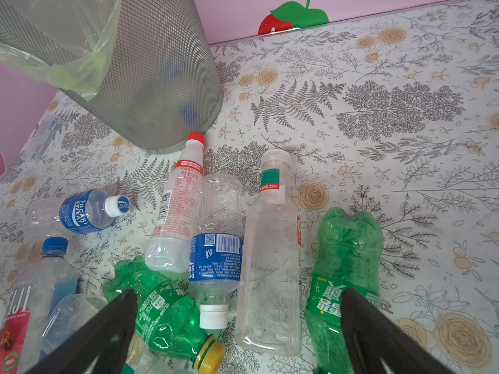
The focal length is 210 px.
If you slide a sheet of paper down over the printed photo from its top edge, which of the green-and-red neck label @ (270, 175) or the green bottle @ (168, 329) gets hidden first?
the green-and-red neck label
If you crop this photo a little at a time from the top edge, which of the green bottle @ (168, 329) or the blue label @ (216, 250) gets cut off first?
the blue label
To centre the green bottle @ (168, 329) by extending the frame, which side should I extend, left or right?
left
